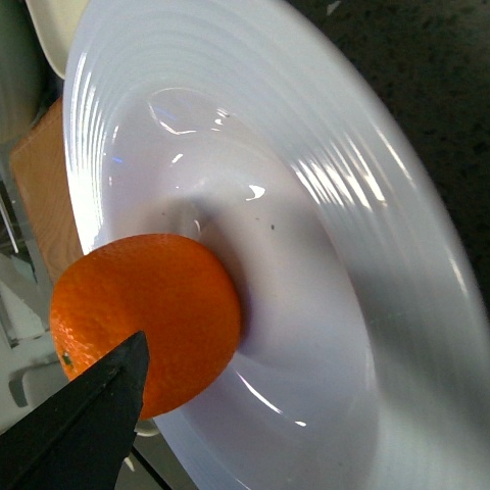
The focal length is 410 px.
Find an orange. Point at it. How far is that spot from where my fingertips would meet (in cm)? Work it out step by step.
Where the fingertips would meet: pixel (305, 341), depth: about 10.0 cm
Orange: pixel (158, 285), depth: about 14.0 cm
Ahead = object depth - fingertip depth = 14.0 - 10.0 = 4.0 cm
Right of the fingertips: about -4.8 cm
Down from the fingertips: about -1.0 cm
Straight-line distance = sqrt(ahead^2 + right^2 + down^2) = sqrt(4.0^2 + (-4.8)^2 + (-1.0)^2) = 6.3 cm
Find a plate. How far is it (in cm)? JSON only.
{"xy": [223, 128], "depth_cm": 12.3}
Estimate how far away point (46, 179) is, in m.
0.341
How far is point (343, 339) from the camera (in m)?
0.127
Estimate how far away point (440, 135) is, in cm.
8.8
